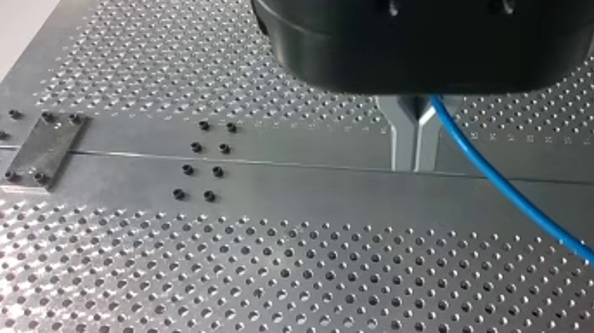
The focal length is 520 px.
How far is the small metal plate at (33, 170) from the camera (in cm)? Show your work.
True size ≈ 9.4 cm
Opposite edges: (21, 191), (66, 115)
Size in the image = √((66 - 21)² + (191 - 115)²) = 88 px
Depth = focal length × true size / size in the image = 520 × 9.4 / 88 = 55.5 cm
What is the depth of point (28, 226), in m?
0.49
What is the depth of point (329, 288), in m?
0.45
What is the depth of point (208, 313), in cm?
44.3
